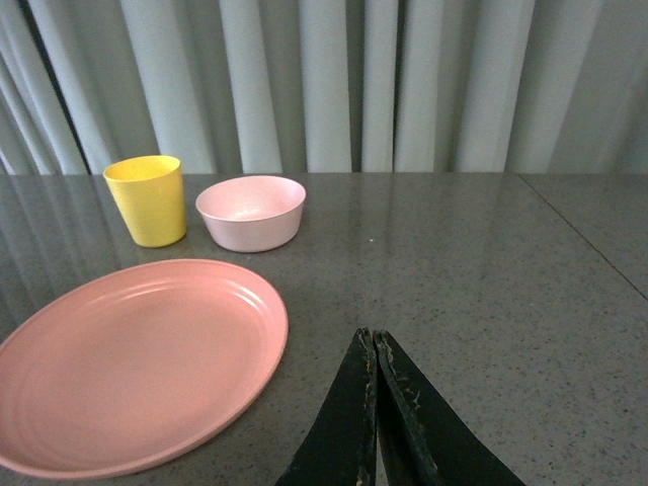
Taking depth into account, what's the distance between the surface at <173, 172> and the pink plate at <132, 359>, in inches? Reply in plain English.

From the surface at <173, 172> to the pink plate at <132, 359> it is 7.9 inches.

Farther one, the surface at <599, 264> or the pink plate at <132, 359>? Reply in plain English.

As for the surface at <599, 264> and the pink plate at <132, 359>, the farther away is the surface at <599, 264>.

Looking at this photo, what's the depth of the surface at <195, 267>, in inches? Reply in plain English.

The surface at <195, 267> lies at roughly 14.6 inches from the camera.

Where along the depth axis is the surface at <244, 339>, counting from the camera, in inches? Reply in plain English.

In this image, the depth of the surface at <244, 339> is roughly 12.3 inches.

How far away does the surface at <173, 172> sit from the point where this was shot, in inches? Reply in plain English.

From where the picture was taken, the surface at <173, 172> is about 16.5 inches away.

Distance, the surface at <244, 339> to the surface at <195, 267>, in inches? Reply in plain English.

The distance of the surface at <244, 339> from the surface at <195, 267> is about 3.8 inches.

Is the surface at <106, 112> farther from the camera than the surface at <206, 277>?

yes

